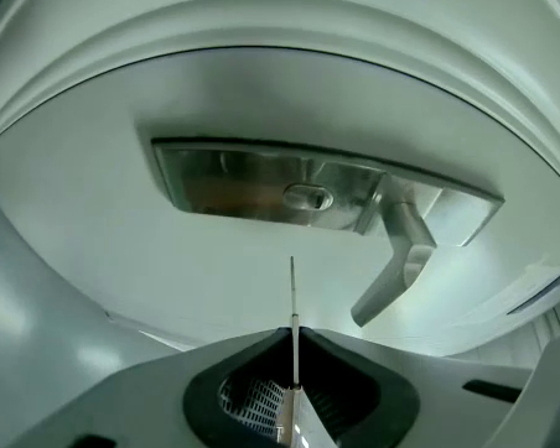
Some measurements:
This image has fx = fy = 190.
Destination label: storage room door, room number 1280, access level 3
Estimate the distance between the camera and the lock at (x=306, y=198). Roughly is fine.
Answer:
I'd estimate 14 centimetres.
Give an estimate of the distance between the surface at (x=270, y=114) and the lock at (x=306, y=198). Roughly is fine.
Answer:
It's about 7 centimetres.
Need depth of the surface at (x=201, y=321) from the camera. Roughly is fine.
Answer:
Roughly 48 centimetres from the viewpoint.
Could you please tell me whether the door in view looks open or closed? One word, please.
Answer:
Closed
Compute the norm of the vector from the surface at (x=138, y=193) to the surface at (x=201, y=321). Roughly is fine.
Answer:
approx 44 centimetres
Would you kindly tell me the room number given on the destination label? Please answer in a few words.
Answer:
Room 1280
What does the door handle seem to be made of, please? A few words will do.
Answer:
Shiny, silvery metal
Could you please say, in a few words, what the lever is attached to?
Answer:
A long plate on the door
